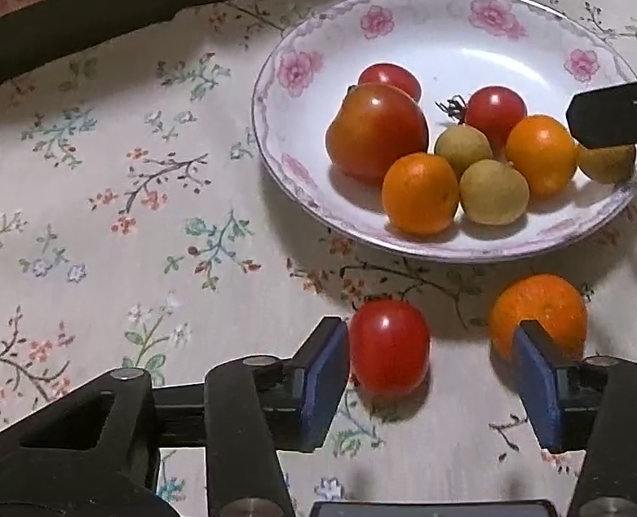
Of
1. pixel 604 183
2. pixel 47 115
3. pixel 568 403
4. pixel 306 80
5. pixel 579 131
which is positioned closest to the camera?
pixel 568 403

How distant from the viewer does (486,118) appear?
0.261m

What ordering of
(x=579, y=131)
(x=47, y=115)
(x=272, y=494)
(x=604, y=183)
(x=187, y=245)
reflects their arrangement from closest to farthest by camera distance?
(x=272, y=494) → (x=579, y=131) → (x=604, y=183) → (x=187, y=245) → (x=47, y=115)

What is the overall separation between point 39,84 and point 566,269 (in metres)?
0.311

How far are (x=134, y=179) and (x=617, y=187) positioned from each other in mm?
221

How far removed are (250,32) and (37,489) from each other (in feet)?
1.041

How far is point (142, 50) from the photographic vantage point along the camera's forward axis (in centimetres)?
34.3

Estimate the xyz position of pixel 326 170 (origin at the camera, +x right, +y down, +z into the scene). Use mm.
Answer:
(3, -39, 270)

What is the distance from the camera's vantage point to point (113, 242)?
267mm

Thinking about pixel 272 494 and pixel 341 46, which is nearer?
pixel 272 494

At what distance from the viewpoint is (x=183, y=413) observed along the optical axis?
0.341ft

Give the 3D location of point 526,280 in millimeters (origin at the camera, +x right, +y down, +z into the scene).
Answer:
(75, 9, 213)

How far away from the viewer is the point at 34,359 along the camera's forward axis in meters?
0.236

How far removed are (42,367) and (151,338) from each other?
50 mm

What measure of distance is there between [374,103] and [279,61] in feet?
0.223

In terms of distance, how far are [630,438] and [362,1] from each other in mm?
287

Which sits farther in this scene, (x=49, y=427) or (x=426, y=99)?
(x=426, y=99)

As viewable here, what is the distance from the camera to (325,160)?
0.898 feet

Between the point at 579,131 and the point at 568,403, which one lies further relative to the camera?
the point at 579,131

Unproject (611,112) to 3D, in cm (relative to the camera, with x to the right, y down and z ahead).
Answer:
(8.9, -4.4, 16.8)

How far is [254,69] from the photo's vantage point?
0.323m

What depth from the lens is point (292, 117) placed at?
0.922ft

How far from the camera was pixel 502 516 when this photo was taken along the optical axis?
2.48 inches
